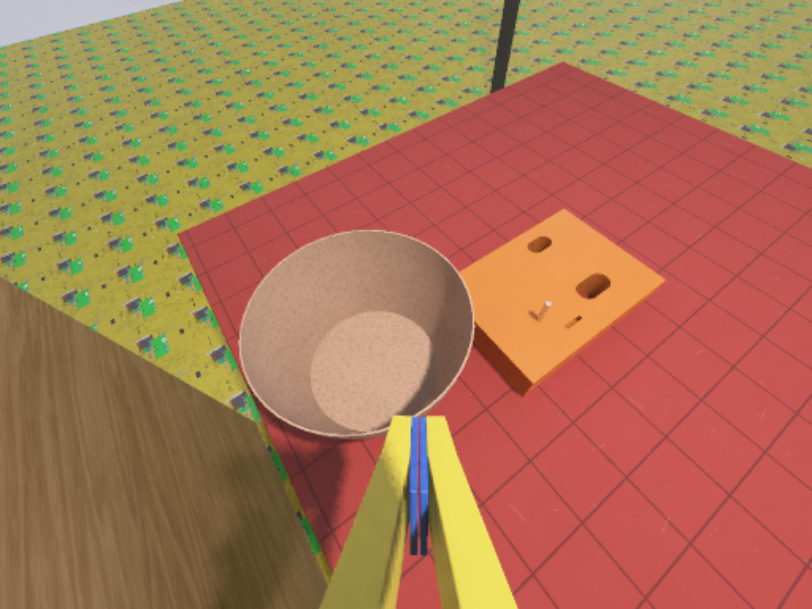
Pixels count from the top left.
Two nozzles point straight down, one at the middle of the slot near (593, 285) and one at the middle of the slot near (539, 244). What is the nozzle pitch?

74 mm

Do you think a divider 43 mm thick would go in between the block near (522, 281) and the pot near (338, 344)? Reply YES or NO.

NO

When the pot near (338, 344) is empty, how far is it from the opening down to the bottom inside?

107 mm

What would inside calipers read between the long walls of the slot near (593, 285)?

22 mm

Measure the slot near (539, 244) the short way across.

18 mm

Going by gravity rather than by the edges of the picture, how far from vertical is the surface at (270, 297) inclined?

8 degrees

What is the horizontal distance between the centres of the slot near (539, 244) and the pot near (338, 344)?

231 mm

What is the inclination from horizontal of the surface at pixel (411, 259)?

80 degrees

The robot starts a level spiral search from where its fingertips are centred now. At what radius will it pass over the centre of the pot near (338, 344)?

127 mm

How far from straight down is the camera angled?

33 degrees

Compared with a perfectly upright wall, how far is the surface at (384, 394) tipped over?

90 degrees

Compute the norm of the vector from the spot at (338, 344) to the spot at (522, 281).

213 mm

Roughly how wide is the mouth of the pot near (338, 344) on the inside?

184 mm

